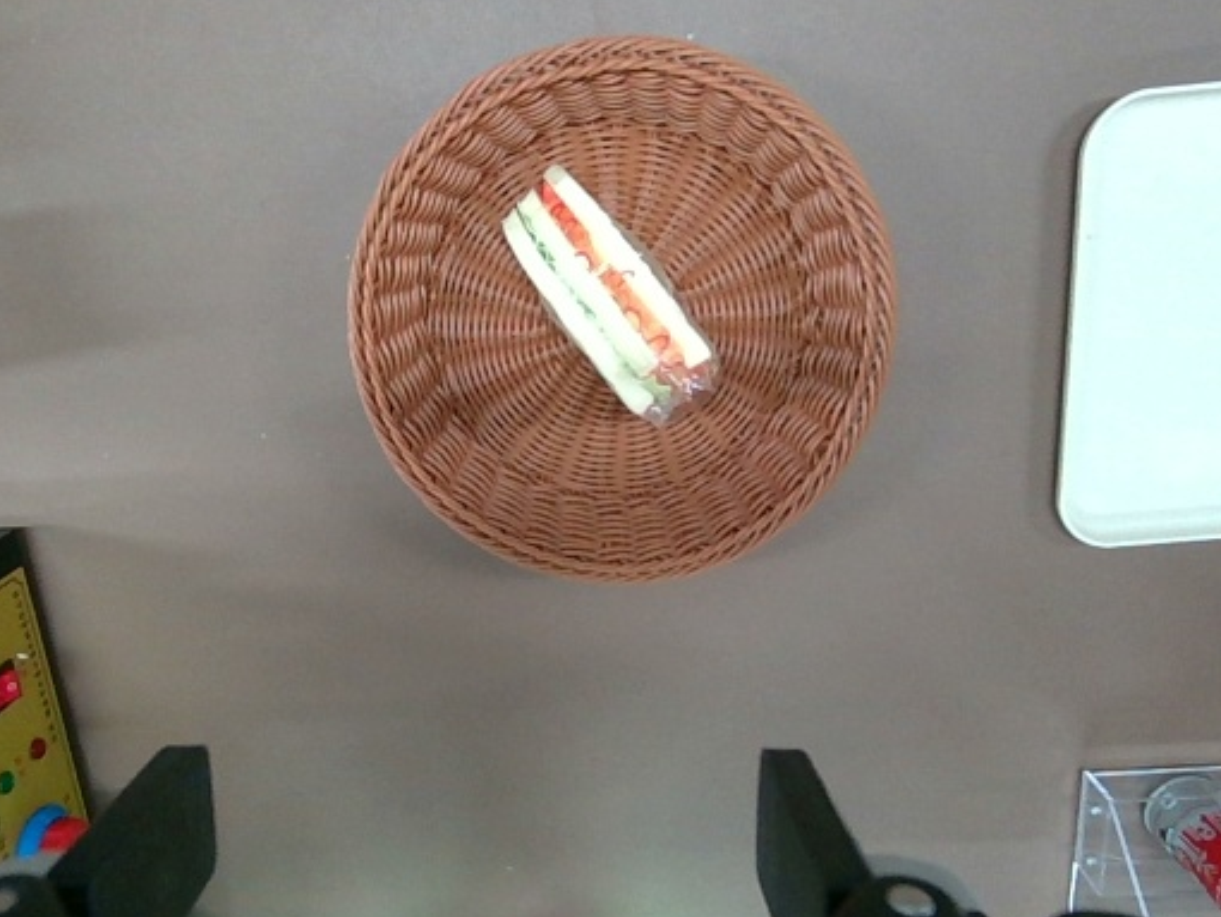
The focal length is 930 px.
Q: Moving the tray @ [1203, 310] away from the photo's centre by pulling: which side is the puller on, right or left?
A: right
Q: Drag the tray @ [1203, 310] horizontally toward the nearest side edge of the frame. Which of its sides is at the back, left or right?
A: left
